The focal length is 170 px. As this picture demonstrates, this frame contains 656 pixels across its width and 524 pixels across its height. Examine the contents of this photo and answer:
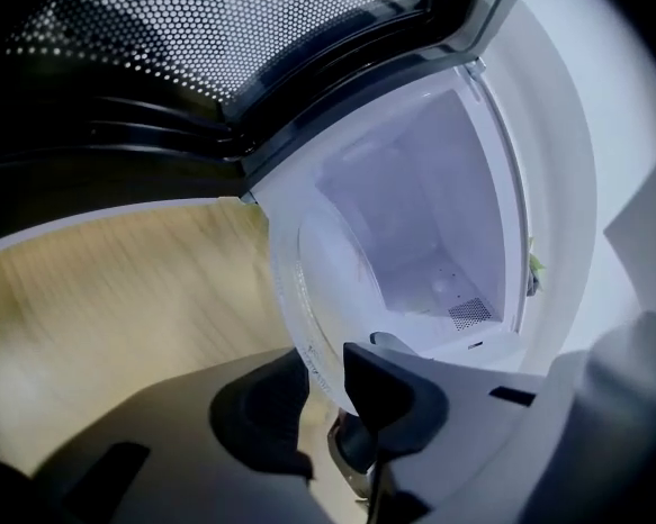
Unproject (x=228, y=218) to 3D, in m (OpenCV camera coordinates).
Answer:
(-0.089, -0.040, 0.139)

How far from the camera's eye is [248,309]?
12.8 cm

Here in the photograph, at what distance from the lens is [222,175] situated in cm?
10.3

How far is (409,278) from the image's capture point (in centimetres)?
37.7

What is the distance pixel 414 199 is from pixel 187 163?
1.360ft

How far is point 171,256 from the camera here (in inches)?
3.49

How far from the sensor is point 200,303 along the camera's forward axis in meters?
0.098

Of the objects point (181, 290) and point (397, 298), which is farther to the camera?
point (397, 298)

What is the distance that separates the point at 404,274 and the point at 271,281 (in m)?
0.340

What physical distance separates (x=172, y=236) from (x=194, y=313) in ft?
0.179

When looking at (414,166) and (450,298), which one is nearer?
(450,298)

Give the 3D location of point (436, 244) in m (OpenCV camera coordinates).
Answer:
(0.267, -0.044, 0.381)

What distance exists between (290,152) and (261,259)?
0.100 m

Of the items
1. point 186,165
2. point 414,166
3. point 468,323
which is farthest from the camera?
point 414,166

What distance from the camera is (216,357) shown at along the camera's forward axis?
0.095m

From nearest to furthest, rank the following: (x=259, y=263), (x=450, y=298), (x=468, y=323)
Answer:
(x=259, y=263) → (x=468, y=323) → (x=450, y=298)

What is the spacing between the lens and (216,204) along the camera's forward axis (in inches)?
5.16

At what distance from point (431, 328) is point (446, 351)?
0.043 metres

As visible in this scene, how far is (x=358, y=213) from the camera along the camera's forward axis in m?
0.416

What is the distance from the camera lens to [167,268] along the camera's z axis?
0.085 meters

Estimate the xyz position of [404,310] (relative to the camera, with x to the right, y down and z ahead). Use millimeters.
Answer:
(149, 95, 309)

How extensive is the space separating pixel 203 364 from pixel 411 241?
1.485 ft

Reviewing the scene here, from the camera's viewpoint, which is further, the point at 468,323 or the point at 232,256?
the point at 468,323
